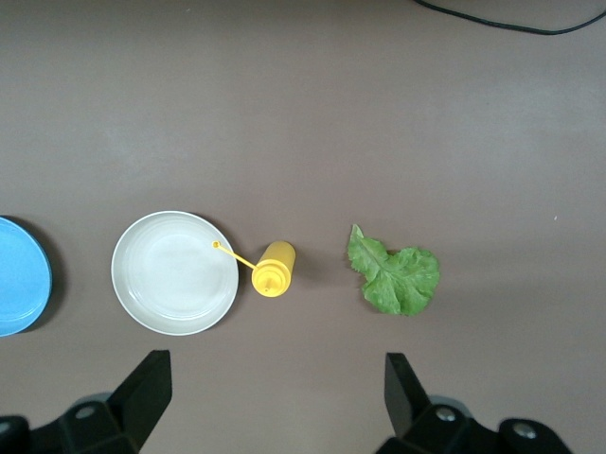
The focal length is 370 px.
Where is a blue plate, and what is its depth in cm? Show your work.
Position in the image: (26, 278)
Endpoints: (26, 231), (26, 327)
Apparent size = 327 − 231 = 96 px
Actual size ≈ 15.6 cm
Depth = focal length × actual size / apparent size = 370 × 15.6 / 96 = 60.1 cm
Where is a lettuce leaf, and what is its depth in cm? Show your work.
Position in the image: (402, 278)
Endpoints: (351, 261), (433, 291)
Apparent size = √((433 − 351)² + (291 − 261)²) = 87 px
Actual size ≈ 14.0 cm
Depth = focal length × actual size / apparent size = 370 × 14.0 / 87 = 59.5 cm
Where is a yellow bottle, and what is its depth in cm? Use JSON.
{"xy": [272, 273], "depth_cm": 43.3}
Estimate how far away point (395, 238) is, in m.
0.576
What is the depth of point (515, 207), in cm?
56.6
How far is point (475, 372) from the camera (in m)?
0.601
